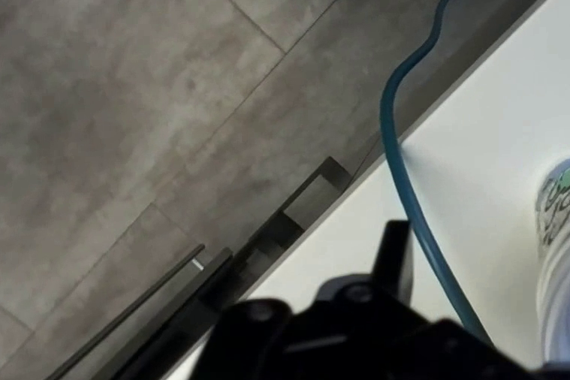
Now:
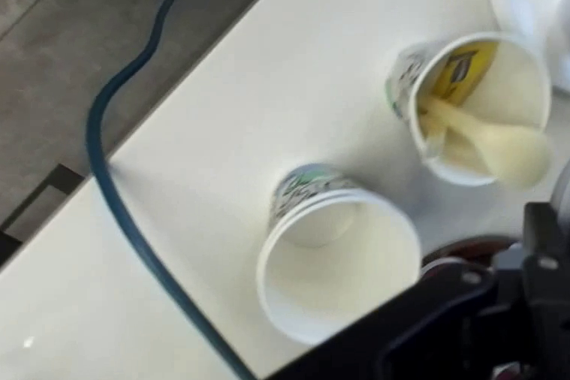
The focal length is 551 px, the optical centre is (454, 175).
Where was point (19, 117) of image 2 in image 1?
[302, 113]
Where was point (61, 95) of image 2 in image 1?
[335, 95]
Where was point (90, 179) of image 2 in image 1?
[382, 162]
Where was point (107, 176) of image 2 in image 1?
[398, 160]
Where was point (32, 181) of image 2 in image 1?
[306, 170]
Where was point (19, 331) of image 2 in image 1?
hidden
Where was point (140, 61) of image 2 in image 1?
[425, 49]
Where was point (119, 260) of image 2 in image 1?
hidden
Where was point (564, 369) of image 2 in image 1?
on the gripper
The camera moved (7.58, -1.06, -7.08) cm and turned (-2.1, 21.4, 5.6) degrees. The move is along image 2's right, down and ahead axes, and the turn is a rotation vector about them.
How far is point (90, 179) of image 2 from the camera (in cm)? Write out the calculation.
In image 1: (382, 162)
Lens distortion: small
Without the rotation = (382, 162) rotated by (2.1, -21.4, -5.6) degrees = (148, 158)
Shift in x = 148 − 90 = 58 px
Pixels from centre = 148 − 454 = -306 px
Depth = (focal length × move right − pixels from centre × move ahead) / shift = (551 × 7.58 − (-306) × (-7.08)) / 58 = (4176.58 − 2166.48) / 58 = 2010.1 / 58 = 34.7 cm
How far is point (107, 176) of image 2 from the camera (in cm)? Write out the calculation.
In image 1: (398, 160)
Lens distortion: small
Without the rotation = (398, 160) rotated by (2.1, -21.4, -5.6) degrees = (168, 154)
Shift in x = 168 − 107 = 61 px
Pixels from centre = 168 − 454 = -286 px
Depth = (focal length × move right − pixels from centre × move ahead) / shift = (551 × 7.58 − (-286) × (-7.08)) / 61 = (4176.58 − 2024.88) / 61 = 2151.7 / 61 = 35.3 cm
